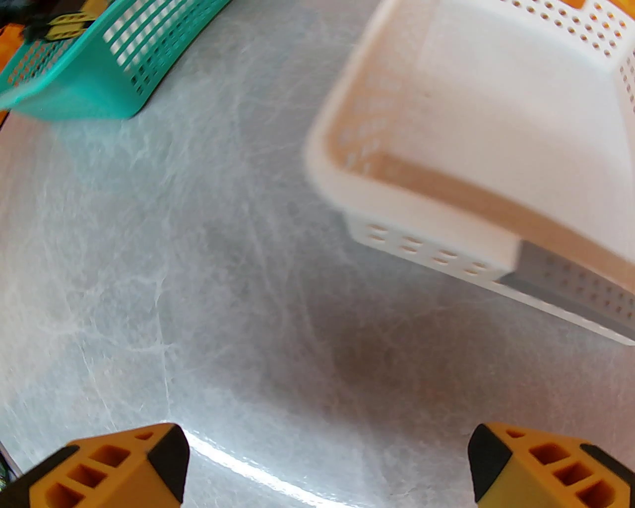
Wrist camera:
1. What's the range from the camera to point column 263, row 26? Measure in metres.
Around 0.217 metres.
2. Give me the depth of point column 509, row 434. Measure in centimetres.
Around 7.5 centimetres.
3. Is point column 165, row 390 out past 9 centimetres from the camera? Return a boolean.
True
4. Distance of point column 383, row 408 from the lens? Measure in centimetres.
Around 15.0 centimetres.
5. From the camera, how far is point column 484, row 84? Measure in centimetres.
Around 17.8 centimetres.
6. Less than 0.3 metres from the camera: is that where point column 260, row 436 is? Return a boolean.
True
